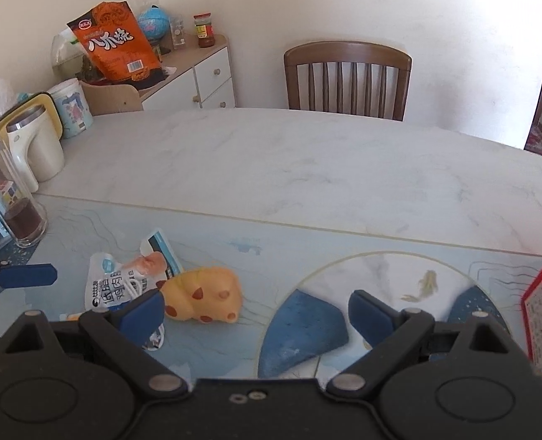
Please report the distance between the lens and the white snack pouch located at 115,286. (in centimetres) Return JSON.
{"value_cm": 28.5}

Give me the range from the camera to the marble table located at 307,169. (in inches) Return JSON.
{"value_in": 16.9}

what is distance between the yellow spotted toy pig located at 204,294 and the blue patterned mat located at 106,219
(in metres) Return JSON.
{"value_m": 0.230}

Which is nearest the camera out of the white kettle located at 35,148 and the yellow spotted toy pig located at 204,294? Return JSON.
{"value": "yellow spotted toy pig"}

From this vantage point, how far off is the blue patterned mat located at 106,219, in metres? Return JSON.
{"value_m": 0.384}

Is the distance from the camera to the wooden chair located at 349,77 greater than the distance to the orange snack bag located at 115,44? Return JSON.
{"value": true}

